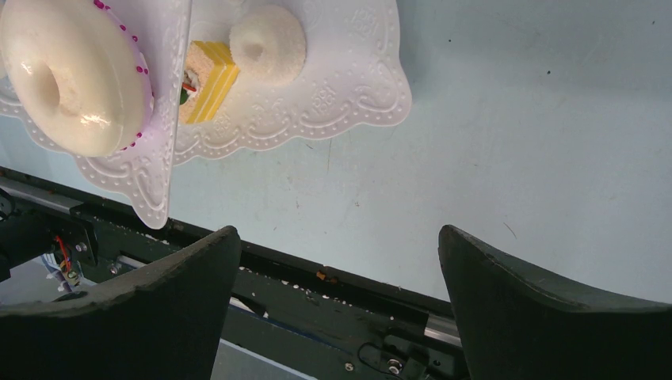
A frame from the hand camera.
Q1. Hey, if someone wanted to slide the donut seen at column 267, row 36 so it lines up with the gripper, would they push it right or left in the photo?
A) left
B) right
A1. B)

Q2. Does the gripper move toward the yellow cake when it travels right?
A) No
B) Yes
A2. A)

